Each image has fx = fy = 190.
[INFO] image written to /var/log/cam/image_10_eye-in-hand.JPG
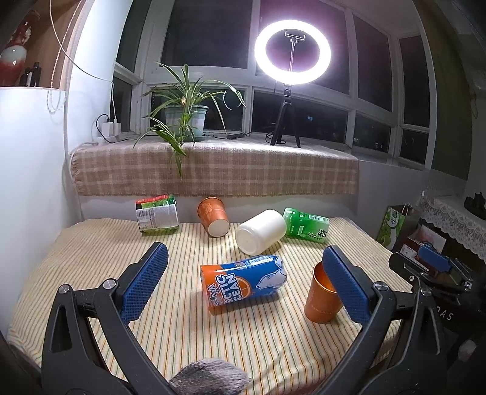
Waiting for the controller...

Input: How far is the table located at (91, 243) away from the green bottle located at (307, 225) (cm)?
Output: 51.9 centimeters
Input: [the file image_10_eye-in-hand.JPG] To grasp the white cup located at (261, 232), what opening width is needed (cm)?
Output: 7.0 centimeters
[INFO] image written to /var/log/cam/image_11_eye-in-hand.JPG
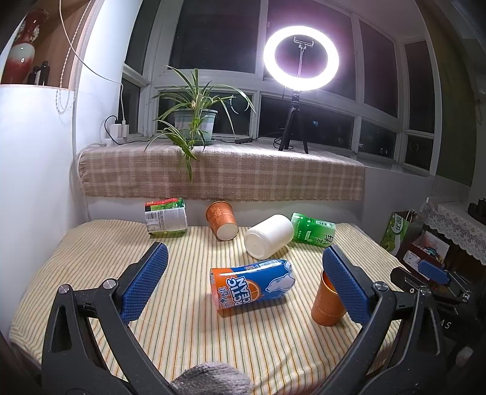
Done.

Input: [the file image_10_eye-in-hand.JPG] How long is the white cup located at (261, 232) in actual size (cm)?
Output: 11.6 centimeters
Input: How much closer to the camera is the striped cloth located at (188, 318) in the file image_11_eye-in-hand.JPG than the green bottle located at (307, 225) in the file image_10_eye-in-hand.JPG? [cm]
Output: 19.9 centimeters
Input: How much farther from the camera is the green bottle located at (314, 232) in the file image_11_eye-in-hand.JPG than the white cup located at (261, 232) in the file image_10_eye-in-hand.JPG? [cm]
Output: 6.6 centimeters
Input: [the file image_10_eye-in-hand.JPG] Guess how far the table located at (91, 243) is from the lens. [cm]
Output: 32.0 centimeters
